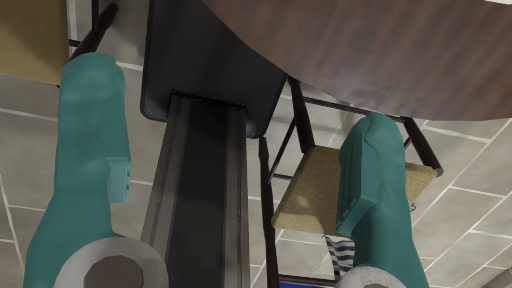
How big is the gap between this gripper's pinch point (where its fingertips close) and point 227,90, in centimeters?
98.6

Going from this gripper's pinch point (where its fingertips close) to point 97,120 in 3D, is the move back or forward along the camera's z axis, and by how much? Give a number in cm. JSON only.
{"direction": "back", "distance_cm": 3.3}

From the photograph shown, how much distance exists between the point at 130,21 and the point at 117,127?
4.039 feet

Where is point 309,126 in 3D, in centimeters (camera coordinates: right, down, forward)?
(15.1, -4.9, 104.4)

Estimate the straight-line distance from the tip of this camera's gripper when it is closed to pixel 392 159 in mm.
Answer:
49

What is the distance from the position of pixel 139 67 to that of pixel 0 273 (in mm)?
1733

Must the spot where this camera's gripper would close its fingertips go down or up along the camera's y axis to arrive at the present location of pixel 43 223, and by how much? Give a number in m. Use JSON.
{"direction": "down", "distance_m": 0.025}

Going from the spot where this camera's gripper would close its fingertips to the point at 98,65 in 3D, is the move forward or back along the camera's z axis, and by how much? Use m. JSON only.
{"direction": "back", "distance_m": 0.024}

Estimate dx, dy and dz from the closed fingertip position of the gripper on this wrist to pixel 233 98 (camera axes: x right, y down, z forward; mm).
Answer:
(-63, -126, 991)

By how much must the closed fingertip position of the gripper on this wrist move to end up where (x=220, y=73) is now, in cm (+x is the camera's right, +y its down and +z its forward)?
(-9.6, -18.9, 93.3)

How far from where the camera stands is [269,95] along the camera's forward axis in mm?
1112

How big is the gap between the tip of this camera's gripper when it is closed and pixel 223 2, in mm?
321

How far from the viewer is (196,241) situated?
29.30 inches

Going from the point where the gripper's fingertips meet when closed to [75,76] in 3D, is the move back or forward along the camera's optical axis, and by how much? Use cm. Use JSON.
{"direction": "back", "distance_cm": 2.7}

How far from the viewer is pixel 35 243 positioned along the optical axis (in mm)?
65

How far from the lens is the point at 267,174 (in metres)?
1.38

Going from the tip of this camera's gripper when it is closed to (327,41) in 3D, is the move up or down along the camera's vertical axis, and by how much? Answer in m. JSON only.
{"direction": "up", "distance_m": 0.112}

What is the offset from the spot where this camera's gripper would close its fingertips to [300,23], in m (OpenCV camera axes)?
(0.056, -0.128, 0.305)

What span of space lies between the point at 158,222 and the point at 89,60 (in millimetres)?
696

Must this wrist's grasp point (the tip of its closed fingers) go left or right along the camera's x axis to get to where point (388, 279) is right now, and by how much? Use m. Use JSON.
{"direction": "right", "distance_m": 0.032}
